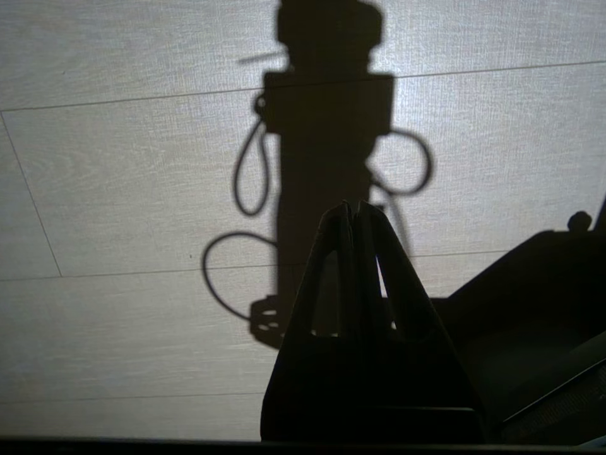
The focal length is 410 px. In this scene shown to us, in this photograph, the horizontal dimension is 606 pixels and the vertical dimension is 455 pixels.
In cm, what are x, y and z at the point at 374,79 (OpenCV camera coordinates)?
(7.1, -14.5, 40.3)

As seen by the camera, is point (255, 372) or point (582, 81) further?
point (255, 372)

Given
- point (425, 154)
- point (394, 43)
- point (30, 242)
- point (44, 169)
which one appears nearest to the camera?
point (394, 43)

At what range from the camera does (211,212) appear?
18.42 inches

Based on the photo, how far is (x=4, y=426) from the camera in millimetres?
635

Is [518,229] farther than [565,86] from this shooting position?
Yes

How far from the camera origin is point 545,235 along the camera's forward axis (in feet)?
1.493

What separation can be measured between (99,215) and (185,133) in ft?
0.484

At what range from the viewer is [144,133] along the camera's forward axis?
0.438 m

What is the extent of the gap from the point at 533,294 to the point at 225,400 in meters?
0.433

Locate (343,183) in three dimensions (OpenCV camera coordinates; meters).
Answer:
(0.045, -0.048, 0.447)

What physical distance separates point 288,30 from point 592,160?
34.0 cm

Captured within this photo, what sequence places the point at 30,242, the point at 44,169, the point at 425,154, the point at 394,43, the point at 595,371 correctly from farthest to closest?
the point at 30,242 → the point at 44,169 → the point at 425,154 → the point at 394,43 → the point at 595,371

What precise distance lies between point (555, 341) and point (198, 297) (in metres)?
0.425

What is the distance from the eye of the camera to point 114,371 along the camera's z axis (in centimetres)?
57.6

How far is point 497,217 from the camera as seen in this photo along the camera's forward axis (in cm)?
45.1

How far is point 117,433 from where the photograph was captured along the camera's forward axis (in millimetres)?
631

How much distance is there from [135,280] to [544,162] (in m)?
0.488

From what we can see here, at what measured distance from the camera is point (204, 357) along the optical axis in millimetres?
555

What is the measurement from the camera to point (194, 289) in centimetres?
51.0

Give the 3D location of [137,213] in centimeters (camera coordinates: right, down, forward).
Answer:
(-18.9, -1.6, 47.5)

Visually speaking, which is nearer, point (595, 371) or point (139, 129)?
point (595, 371)

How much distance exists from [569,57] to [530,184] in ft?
0.416
